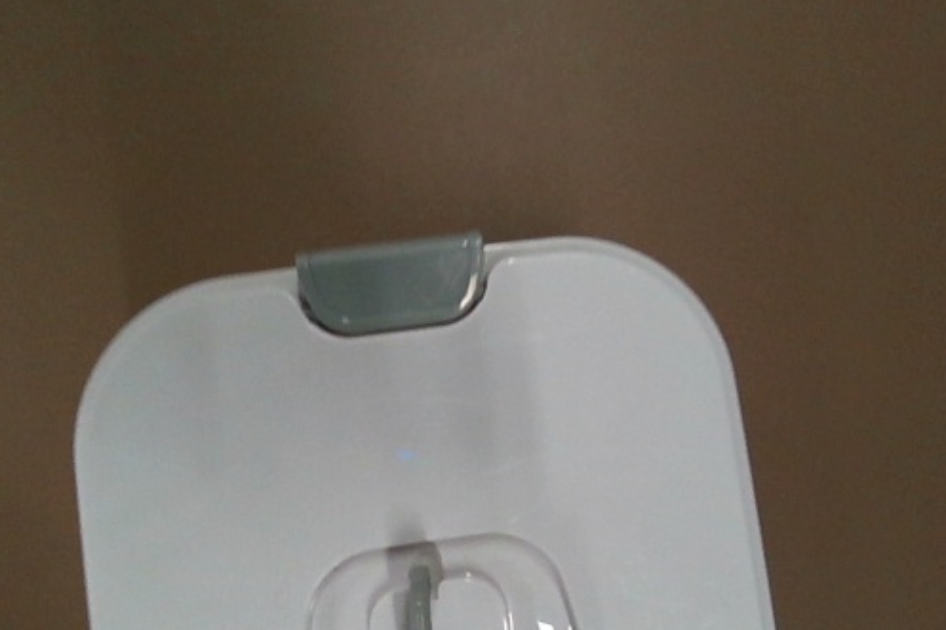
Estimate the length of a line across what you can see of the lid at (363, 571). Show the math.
Real span ~ 23.4 cm
Edge pixels: (91, 608), (755, 519)
Span in the image = sqrt((755 - 91)**2 + (608 - 519)**2) = 670 px
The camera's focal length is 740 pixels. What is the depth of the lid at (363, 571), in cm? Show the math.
Distance from the camera = focal length * real span / span in the image = 740 * 23.4 / 670 = 25.8 cm
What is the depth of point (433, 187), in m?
0.418
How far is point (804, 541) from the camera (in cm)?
41.3
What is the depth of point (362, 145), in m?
0.419
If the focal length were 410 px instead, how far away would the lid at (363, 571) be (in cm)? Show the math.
Distance from the camera = focal length * real span / span in the image = 410 * 23.4 / 670 = 14.3 cm
